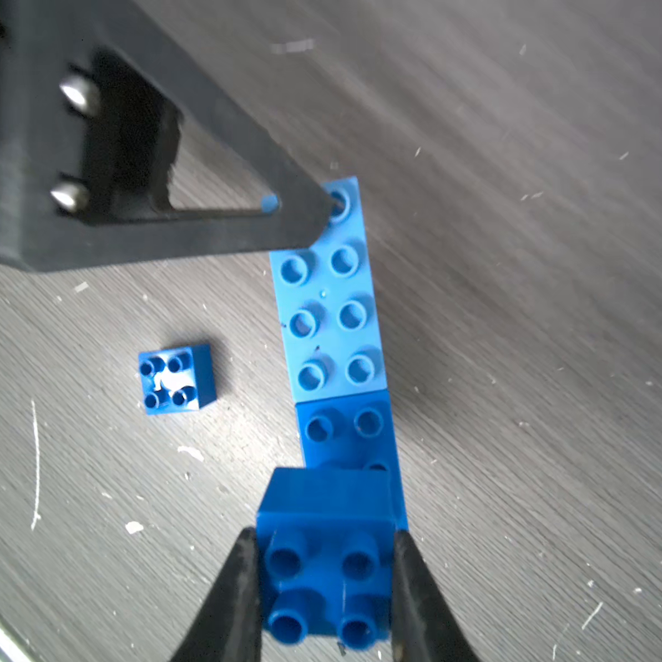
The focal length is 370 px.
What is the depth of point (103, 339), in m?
0.22
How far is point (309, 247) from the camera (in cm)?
11.2
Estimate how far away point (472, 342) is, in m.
0.19
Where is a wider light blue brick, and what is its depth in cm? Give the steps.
Position in the image: (322, 278)
Opposite edges: (276, 297), (372, 283)
Span in pixels = sqrt((372 - 276)^2 + (297 - 283)^2) = 97 px
Actual span: about 3.0 cm
Distance = focal length * actual span / span in pixels = 370 * 3.0 / 97 = 11.4 cm
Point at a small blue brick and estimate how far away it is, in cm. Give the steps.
Position in the image: (174, 370)
Opposite edges: (141, 385), (212, 376)
Span in pixels = sqrt((212 - 141)^2 + (385 - 376)^2) = 72 px
Actual span: about 3.6 cm
Distance = focal length * actual span / span in pixels = 370 * 3.6 / 72 = 18.5 cm
